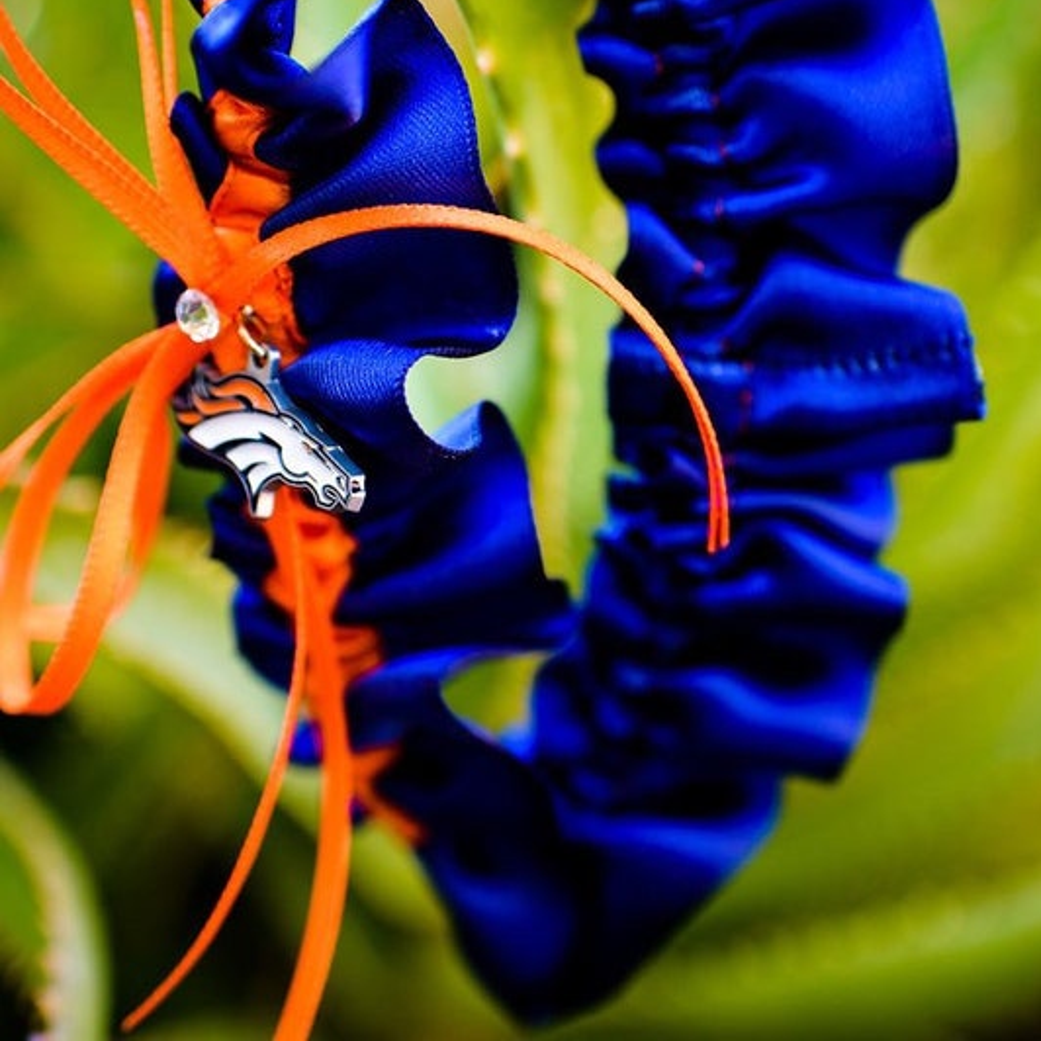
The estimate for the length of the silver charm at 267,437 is 0.020 m.
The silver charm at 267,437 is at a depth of 0.210 m.
